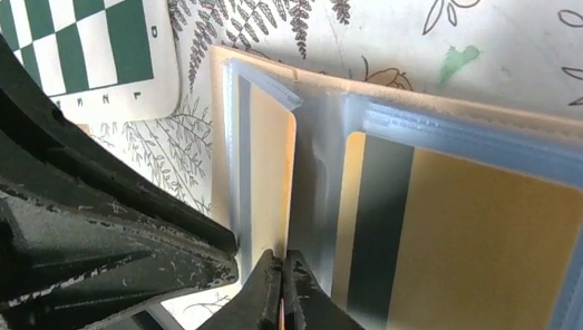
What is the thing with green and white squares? a checkered game board
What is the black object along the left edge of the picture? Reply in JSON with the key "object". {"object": "gripper finger"}
Let me know the depth of the gold credit card near (491, 264). The distance from the camera to the gold credit card near (491, 264) is 0.116 metres.
Tell me the distance between the camera and the spot at pixel (368, 231). The camera is separated from the spot at pixel (368, 231) by 0.141 metres.
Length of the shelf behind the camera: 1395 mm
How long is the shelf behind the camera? The shelf behind the camera is 1395 mm long.
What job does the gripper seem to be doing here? handling a card in a clear sleeve
